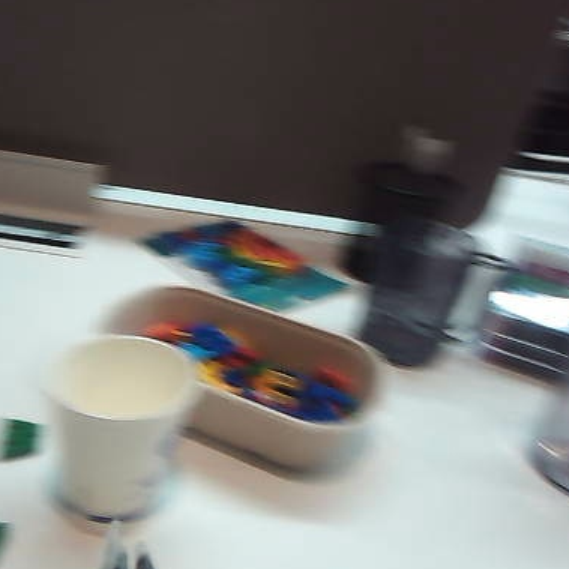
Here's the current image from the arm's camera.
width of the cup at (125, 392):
6.2 centimetres
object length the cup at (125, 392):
9.4 centimetres
